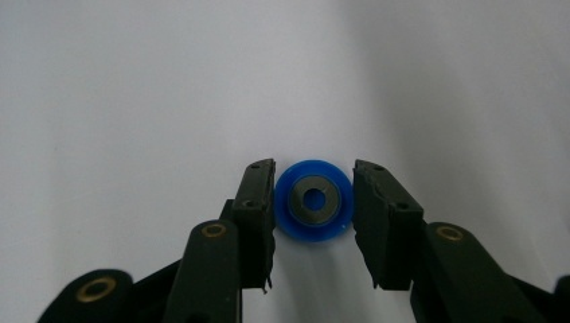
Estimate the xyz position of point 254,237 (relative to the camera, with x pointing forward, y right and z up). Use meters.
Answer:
(0.073, -0.007, -0.019)

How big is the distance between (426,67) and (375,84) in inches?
0.94

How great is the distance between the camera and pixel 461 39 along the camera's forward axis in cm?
12.8

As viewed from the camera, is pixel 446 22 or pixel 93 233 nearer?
pixel 93 233

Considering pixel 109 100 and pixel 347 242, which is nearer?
pixel 347 242

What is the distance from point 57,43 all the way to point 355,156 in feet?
0.468

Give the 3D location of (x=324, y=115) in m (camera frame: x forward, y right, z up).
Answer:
(0.120, 0.017, 0.019)

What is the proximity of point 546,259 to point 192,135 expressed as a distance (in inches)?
5.50

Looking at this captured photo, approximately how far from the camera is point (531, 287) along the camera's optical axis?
57mm

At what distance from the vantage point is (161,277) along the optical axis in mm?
63

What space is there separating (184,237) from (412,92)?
0.355 ft

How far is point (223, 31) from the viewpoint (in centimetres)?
13.2

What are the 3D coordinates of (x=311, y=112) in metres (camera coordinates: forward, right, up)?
(0.121, 0.011, 0.021)

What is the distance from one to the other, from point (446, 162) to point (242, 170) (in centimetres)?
8.0

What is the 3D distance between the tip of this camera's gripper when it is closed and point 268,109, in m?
0.035

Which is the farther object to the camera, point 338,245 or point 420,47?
point 420,47

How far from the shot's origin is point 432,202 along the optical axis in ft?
0.360

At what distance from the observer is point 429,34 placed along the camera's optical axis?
0.129 meters

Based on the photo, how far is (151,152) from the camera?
0.118m

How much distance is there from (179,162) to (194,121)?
0.018 metres

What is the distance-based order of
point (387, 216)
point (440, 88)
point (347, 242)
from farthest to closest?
1. point (440, 88)
2. point (347, 242)
3. point (387, 216)

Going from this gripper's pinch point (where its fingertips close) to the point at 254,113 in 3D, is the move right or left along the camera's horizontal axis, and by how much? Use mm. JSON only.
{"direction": "left", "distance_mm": 21}

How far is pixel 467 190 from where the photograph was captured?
0.363 feet

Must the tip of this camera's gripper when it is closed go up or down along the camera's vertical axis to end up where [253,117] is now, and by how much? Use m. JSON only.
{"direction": "up", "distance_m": 0.027}

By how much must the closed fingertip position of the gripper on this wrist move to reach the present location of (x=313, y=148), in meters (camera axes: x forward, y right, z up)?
(0.004, 0.003, 0.014)

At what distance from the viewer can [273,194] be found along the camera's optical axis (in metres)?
0.089

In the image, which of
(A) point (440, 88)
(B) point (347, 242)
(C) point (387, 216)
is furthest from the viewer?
(A) point (440, 88)
